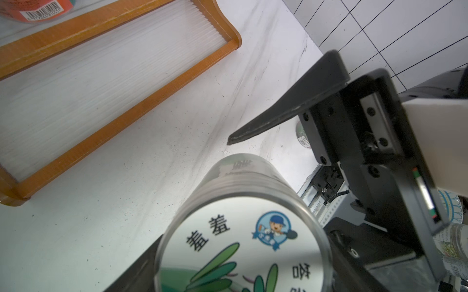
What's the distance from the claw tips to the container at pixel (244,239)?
3.2 centimetres
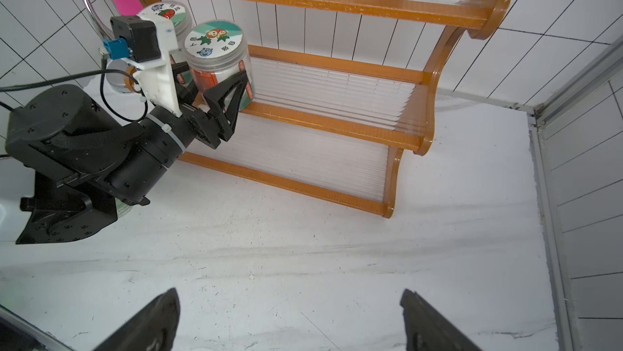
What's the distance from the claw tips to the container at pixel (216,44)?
30.0 centimetres
